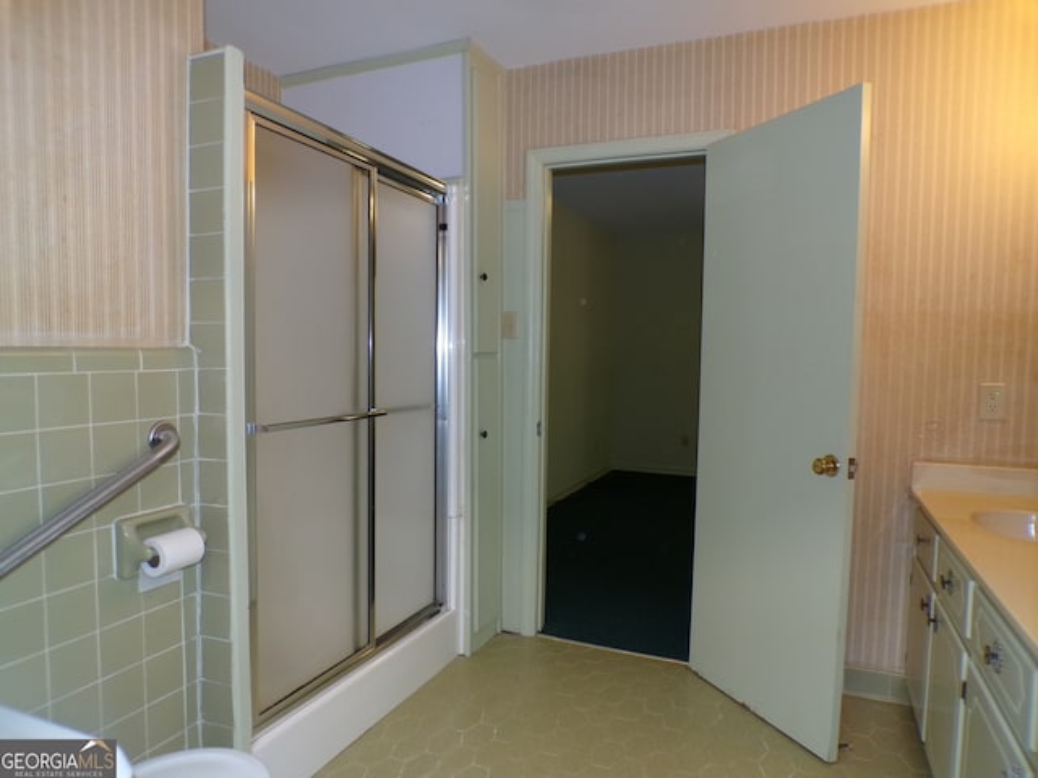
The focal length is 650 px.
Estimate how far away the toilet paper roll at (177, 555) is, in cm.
146.1
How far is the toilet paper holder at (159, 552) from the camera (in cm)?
143.0
